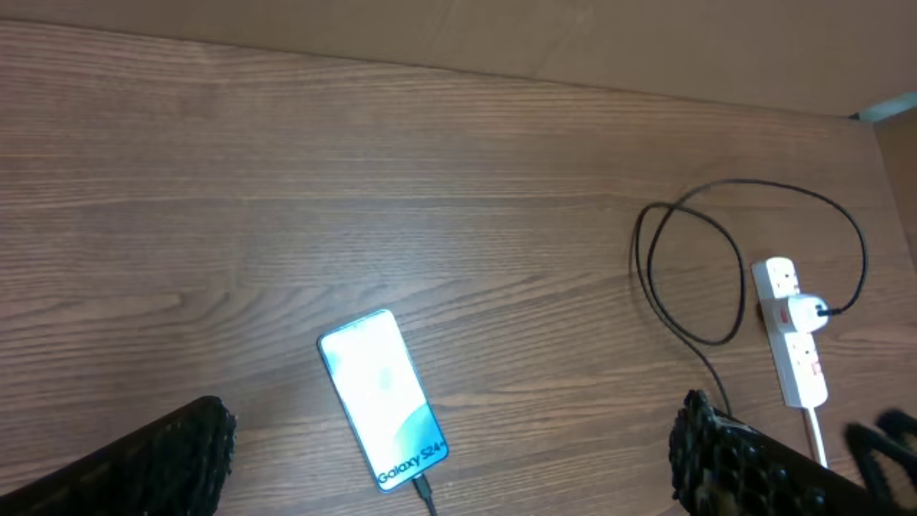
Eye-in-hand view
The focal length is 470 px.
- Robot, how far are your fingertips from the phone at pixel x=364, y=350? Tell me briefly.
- roughly 370 millimeters
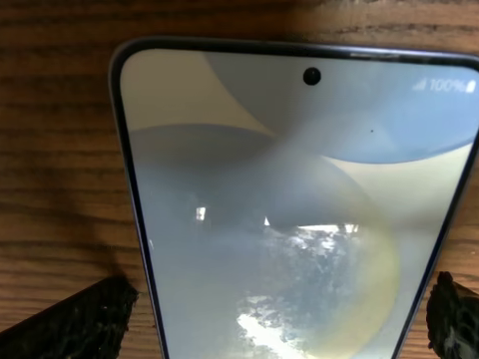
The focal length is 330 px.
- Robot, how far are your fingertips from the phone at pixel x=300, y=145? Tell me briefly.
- roughly 49 millimeters
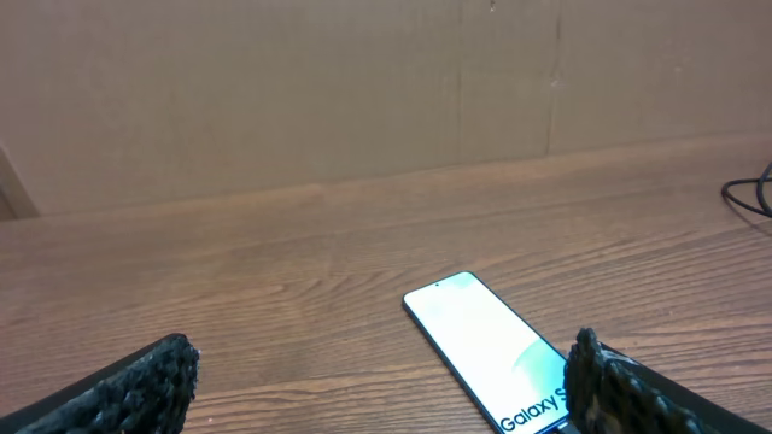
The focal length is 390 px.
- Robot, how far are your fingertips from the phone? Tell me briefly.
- roughly 221 millimeters
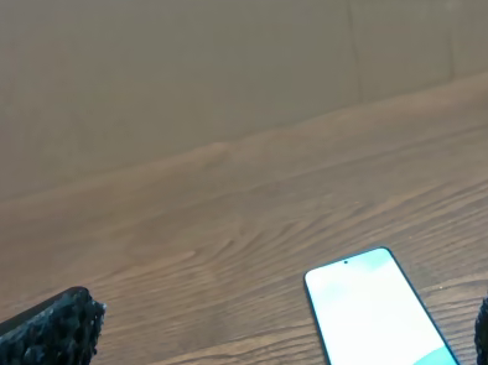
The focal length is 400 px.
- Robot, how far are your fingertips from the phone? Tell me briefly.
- roughly 192 millimeters
